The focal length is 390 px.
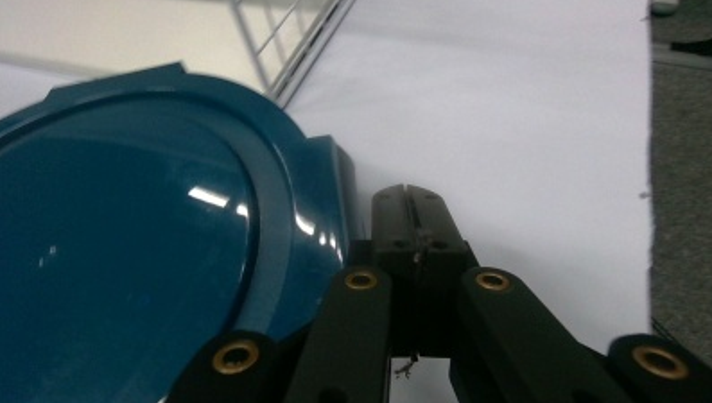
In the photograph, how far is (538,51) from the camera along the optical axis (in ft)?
0.715

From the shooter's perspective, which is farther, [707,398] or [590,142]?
[590,142]

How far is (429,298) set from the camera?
7.8 cm

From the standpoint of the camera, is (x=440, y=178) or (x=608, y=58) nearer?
(x=440, y=178)

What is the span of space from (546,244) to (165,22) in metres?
0.264

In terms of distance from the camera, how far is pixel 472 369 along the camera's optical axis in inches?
2.63

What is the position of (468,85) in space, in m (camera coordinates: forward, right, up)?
(0.210, 0.062, 0.063)

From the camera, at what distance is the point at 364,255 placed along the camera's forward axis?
8.4 cm

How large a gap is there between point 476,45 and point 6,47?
1.019ft

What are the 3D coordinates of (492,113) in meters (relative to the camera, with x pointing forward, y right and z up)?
(0.197, 0.070, 0.045)

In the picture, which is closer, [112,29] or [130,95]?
[130,95]

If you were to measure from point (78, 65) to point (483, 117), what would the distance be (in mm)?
248

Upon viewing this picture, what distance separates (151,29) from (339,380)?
0.279 metres

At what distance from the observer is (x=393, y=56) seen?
231 mm

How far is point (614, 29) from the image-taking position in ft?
0.717

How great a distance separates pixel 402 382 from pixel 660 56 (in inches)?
49.35

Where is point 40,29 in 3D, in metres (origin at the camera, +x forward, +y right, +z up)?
(0.276, -0.220, 0.120)

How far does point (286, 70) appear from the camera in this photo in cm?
21.6

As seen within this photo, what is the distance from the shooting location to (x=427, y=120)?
0.659ft

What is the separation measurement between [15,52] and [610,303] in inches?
14.60

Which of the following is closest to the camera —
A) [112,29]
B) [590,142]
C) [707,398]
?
[707,398]

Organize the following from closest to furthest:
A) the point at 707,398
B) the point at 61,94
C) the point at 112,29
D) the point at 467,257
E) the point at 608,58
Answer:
the point at 707,398
the point at 467,257
the point at 61,94
the point at 608,58
the point at 112,29

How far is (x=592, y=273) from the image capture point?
0.148 metres
